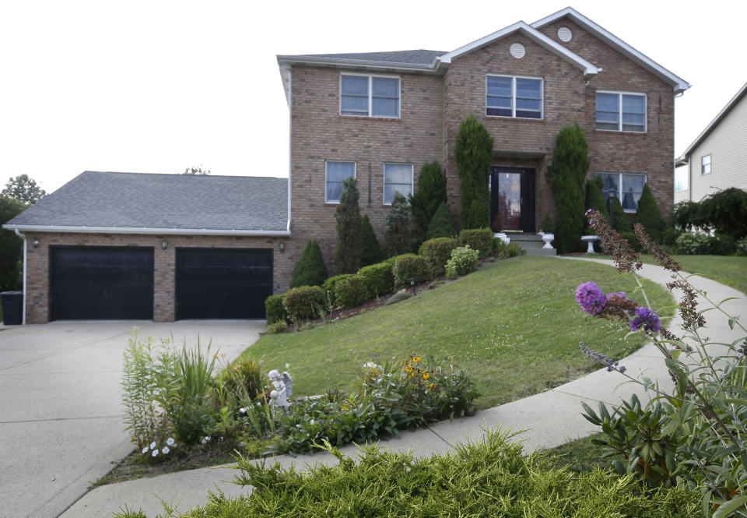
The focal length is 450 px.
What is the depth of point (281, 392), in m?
3.789
